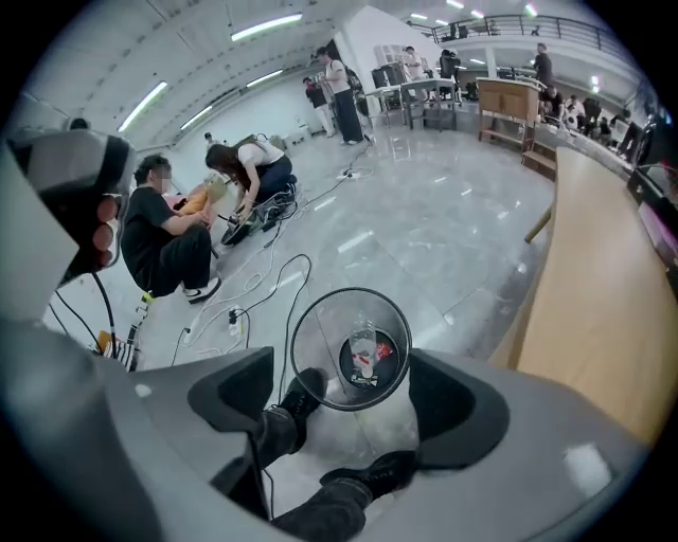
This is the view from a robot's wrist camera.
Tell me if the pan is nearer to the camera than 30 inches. I can't find the pan in this picture.
